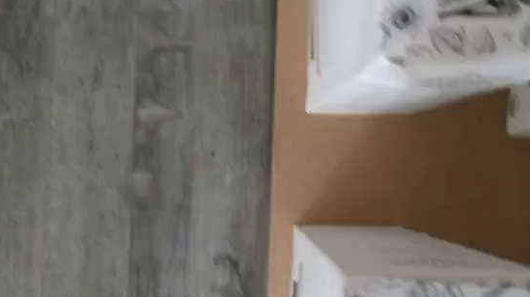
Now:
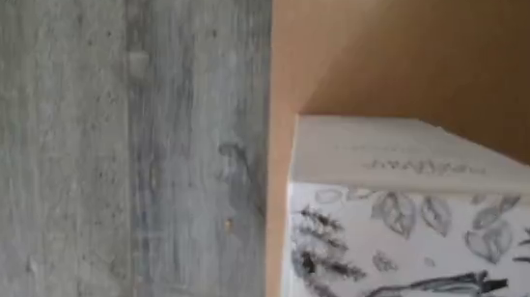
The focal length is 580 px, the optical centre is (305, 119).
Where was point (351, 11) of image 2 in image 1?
[340, 135]
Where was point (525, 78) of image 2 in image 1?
[488, 192]
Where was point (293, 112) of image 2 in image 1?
[291, 224]
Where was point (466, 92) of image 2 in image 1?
[440, 204]
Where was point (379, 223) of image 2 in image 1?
out of view
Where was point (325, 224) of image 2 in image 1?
out of view
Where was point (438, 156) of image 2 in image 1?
[441, 255]
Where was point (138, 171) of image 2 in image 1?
[137, 285]
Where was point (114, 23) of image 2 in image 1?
[122, 147]
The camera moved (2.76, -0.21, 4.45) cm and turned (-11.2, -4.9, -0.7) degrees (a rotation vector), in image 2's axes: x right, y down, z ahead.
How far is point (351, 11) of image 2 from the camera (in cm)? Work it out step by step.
In image 1: (340, 135)
Lens distortion: small
With the camera's turn undone = (340, 135) rotated by (11.2, 4.9, 0.7) degrees = (392, 21)
Disparity in x = 392 - 351 = 41 px
Pixels from centre = 392 - 305 = 87 px
Depth = (focal length × move right - pixels from centre × move ahead) / disparity = (580 × 2.76 - 87 × 4.45) / 41 = (1600.8 - 387.15) / 41 = 1213.65 / 41 = 29.6 cm
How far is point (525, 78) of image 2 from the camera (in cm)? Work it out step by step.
In image 1: (488, 192)
Lens distortion: small
With the camera's turn undone = (488, 192) rotated by (11.2, 4.9, 0.7) degrees = (543, 81)
Disparity in x = 543 - 525 = 18 px
Pixels from centre = 543 - 305 = 238 px
Depth = (focal length × move right - pixels from centre × move ahead) / disparity = (580 × 2.76 - 238 × 4.45) / 18 = (1600.8 - 1059.1) / 18 = 541.7 / 18 = 30.1 cm
